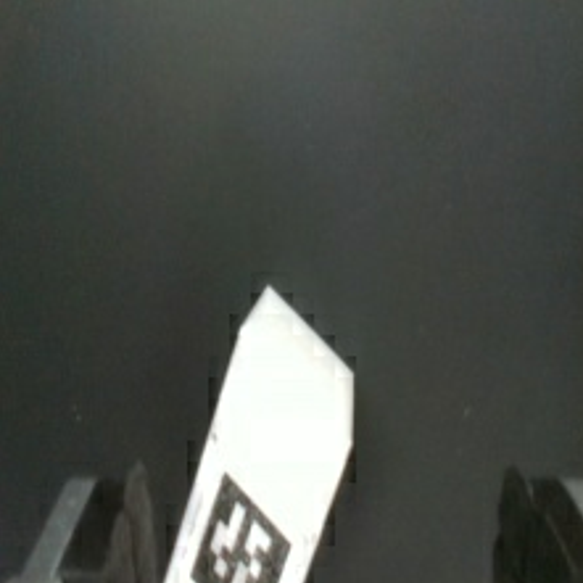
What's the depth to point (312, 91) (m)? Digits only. 0.119
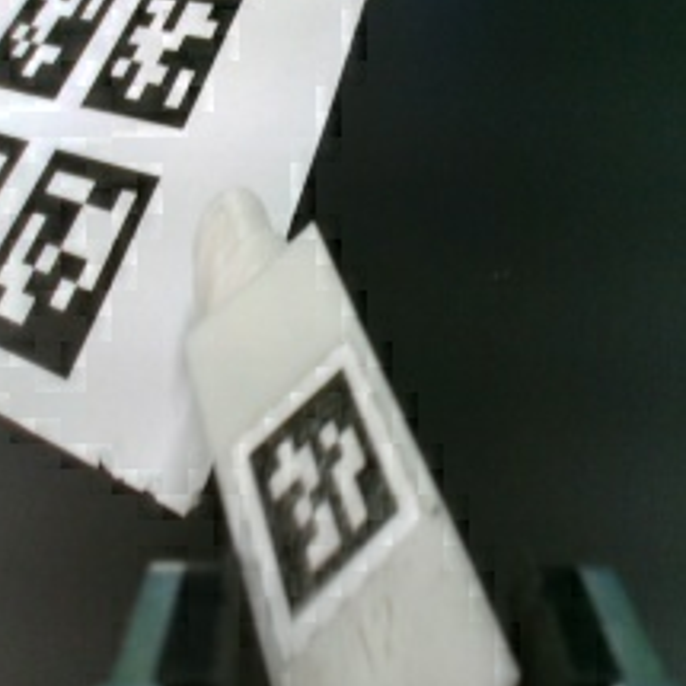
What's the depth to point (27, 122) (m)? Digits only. 0.194
